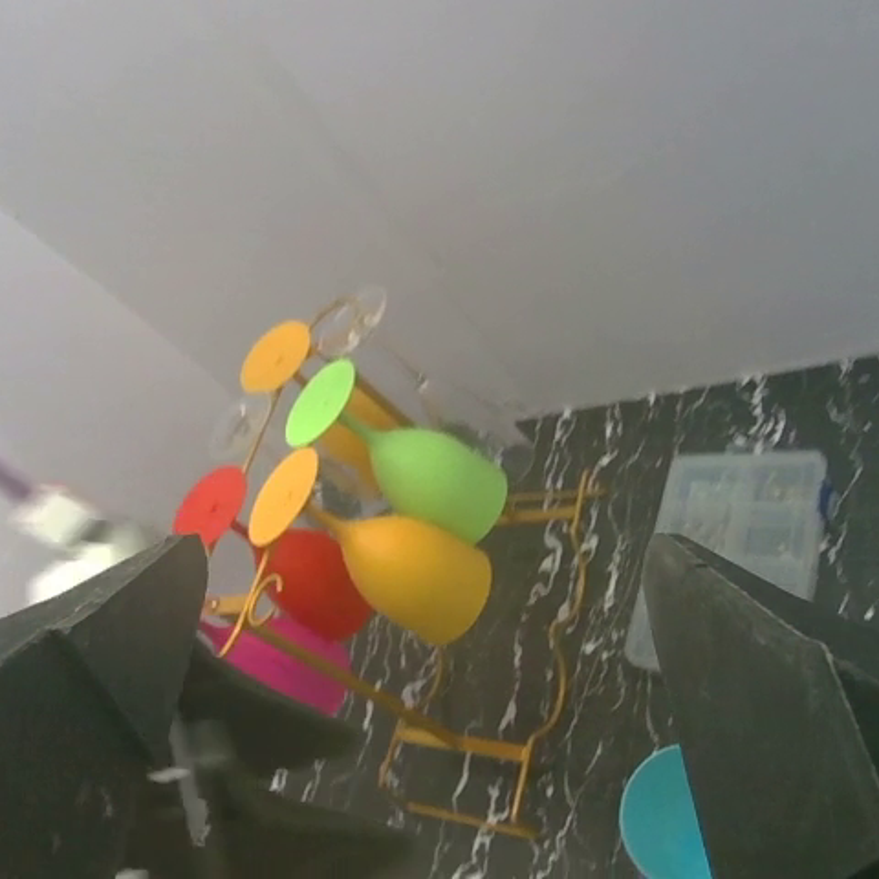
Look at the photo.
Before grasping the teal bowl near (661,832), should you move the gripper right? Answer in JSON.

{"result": true}

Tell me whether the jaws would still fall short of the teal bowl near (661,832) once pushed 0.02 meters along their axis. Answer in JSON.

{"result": true}

